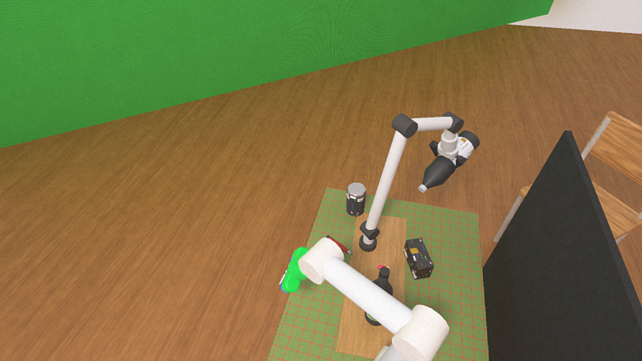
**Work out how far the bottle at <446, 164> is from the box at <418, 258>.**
Estimated: 1.2 ft.

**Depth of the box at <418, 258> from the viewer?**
The camera is 4.2 ft from the box at <418, 258>.

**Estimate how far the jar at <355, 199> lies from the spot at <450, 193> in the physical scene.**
Around 4.3 ft, point to point.

